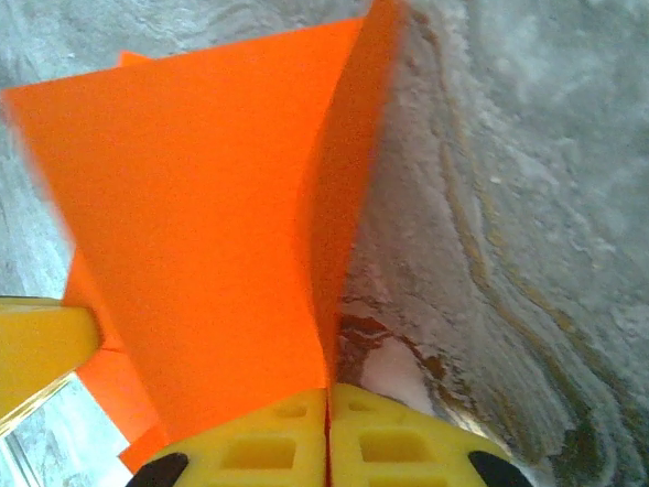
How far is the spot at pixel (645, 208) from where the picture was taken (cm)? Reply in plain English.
It's about 6.9cm away.
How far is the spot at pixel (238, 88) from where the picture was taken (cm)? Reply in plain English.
It's about 10.7cm away.
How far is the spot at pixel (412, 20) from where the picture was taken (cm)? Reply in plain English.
It's about 9.2cm away.
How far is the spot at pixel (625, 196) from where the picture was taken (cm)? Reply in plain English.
It's about 7.0cm away.
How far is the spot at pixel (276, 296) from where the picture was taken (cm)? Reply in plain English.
It's about 11.4cm away.
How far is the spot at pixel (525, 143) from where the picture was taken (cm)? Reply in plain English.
It's about 8.0cm away.
